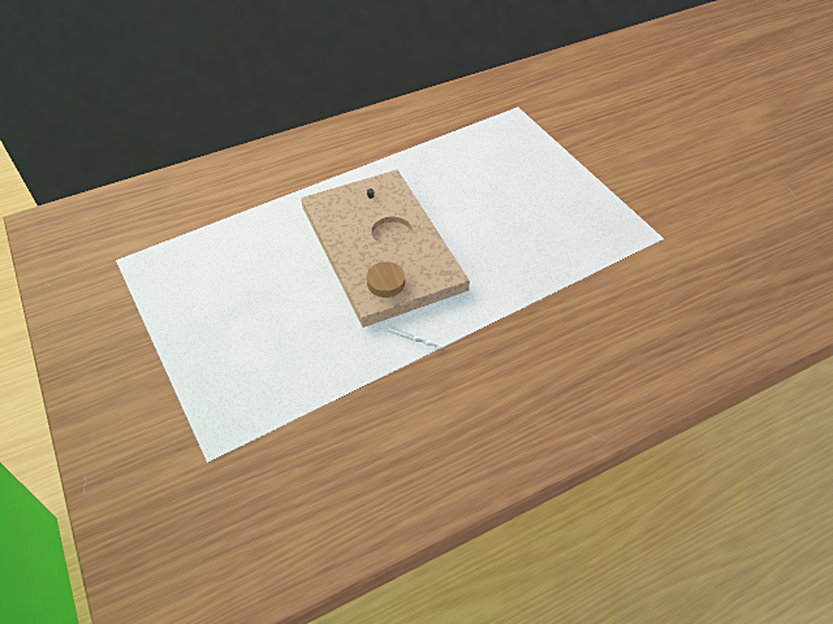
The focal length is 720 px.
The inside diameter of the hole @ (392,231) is 4 cm.
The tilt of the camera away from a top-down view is 38 deg.
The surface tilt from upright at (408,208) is 90 deg.
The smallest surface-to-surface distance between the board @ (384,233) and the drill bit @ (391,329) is 1 cm.
